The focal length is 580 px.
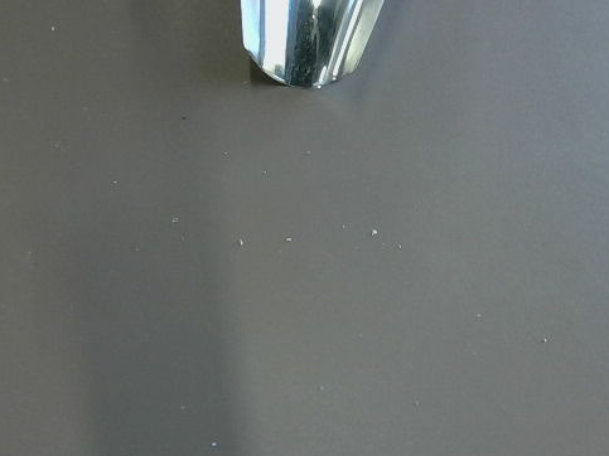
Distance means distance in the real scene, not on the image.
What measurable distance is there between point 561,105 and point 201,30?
22.2cm

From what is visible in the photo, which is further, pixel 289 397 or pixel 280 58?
pixel 289 397

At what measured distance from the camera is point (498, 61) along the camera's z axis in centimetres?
34.7

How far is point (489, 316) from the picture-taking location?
0.354m

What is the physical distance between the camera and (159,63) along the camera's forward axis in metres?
0.348

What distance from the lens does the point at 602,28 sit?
1.136 ft

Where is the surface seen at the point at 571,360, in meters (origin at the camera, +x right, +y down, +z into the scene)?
(0.161, 0.080, 0.355)

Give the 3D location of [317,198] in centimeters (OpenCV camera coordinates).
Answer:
(0.8, -1.8, 35.1)

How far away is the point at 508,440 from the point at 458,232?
12.9 cm

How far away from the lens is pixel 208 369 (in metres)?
0.356

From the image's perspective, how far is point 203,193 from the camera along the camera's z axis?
351 mm

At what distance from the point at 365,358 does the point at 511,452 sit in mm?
105

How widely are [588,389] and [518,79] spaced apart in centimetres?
19.1

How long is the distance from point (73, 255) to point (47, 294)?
2.9 cm

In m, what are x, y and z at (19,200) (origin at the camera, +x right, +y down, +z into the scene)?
(-0.172, -0.016, 0.352)

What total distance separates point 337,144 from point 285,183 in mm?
39

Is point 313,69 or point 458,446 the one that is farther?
point 458,446

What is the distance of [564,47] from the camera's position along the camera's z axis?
0.347 meters

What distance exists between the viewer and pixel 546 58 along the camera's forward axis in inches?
13.66

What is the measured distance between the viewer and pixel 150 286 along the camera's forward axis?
35.4 cm
